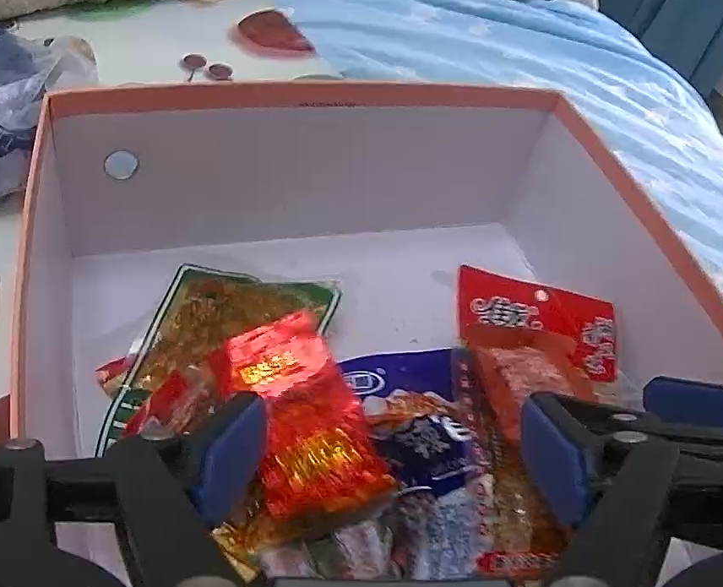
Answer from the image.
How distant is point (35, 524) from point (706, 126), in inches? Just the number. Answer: 31.0
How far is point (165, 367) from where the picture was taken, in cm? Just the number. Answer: 30.2
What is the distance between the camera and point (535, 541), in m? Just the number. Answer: 0.243
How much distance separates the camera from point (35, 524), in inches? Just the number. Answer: 2.8
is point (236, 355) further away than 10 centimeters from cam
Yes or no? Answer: Yes
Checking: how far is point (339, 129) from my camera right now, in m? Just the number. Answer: 0.339
